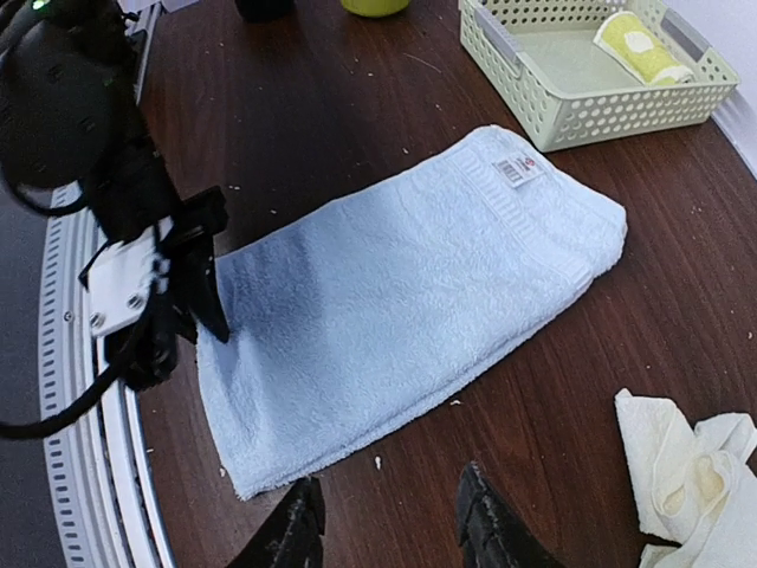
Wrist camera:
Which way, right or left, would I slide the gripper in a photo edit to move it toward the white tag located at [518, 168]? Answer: Right.
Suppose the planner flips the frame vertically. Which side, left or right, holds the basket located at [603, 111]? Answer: Right.
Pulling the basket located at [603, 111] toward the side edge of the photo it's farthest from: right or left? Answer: Left.
